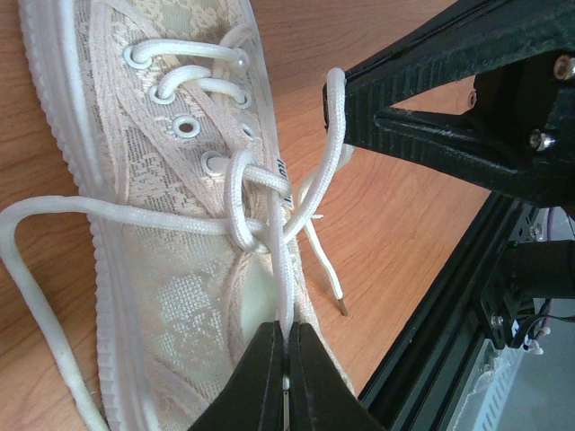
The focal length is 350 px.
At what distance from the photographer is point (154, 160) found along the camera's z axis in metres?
0.110

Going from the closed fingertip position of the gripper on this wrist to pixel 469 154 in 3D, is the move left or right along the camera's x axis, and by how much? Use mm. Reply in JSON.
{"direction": "right", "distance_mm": 58}

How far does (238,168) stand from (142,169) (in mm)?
30

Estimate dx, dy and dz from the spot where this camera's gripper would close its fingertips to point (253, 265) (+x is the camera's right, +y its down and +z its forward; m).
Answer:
(-0.010, -0.019, 0.017)

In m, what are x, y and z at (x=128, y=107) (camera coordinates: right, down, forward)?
(-0.050, -0.035, 0.112)

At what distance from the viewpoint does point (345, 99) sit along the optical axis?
107 millimetres

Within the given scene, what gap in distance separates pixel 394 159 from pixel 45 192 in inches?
10.04

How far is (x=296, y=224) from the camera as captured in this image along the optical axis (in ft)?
0.347

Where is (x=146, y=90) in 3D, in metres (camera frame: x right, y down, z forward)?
(-0.046, -0.042, 0.116)

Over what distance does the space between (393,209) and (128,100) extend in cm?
22.8

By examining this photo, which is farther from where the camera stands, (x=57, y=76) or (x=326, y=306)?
(x=326, y=306)

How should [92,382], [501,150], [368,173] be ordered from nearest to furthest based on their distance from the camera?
[501,150]
[92,382]
[368,173]

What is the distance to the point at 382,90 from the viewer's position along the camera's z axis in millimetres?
103

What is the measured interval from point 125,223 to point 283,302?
0.054 meters

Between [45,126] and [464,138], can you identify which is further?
[45,126]

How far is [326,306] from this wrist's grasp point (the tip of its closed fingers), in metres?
0.136

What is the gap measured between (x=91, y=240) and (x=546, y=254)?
1.374 feet

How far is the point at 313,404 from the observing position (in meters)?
0.057

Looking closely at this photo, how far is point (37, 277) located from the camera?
0.133 metres

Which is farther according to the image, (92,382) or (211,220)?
(92,382)

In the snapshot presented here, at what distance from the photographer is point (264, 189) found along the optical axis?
0.119 meters

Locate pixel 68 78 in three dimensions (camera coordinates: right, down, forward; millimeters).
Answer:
(-69, -45, 112)

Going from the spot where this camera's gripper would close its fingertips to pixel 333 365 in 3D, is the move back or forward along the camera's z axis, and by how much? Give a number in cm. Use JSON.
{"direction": "back", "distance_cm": 2.6}

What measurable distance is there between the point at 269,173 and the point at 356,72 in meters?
0.042

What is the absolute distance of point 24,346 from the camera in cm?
12.8

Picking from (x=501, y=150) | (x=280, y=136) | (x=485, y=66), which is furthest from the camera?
(x=280, y=136)

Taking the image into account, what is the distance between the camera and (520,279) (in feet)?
1.243
